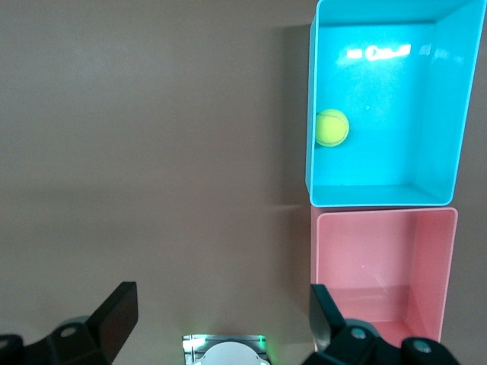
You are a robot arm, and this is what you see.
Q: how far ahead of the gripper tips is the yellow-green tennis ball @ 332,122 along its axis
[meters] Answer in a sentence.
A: Along the tool axis, the yellow-green tennis ball @ 332,122 sits beyond the tool tip by 0.381 metres.
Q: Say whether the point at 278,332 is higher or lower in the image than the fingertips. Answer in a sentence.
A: The point at 278,332 is lower in the image.
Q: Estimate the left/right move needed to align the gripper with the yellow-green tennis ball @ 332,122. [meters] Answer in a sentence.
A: With respect to the gripper tips, the lateral displacement of the yellow-green tennis ball @ 332,122 is 0.171 metres to the right.
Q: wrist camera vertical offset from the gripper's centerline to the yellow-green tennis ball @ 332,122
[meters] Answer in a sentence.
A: Relative to where the jaws point in the wrist view, the yellow-green tennis ball @ 332,122 is 0.127 metres up.
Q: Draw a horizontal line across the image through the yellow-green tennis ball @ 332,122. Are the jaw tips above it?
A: No.
